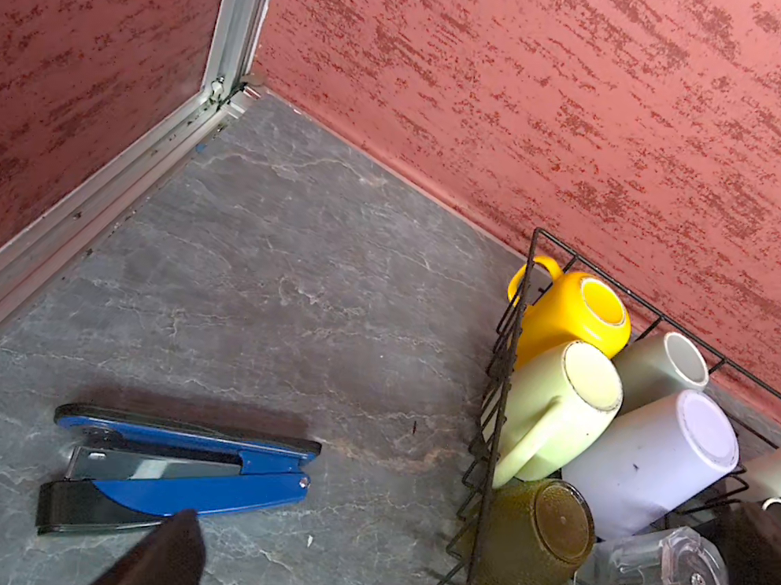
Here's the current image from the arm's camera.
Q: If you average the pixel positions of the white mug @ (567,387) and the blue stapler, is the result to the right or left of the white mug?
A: Left
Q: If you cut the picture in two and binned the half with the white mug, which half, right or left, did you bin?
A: Right
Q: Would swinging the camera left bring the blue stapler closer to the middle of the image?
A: Yes
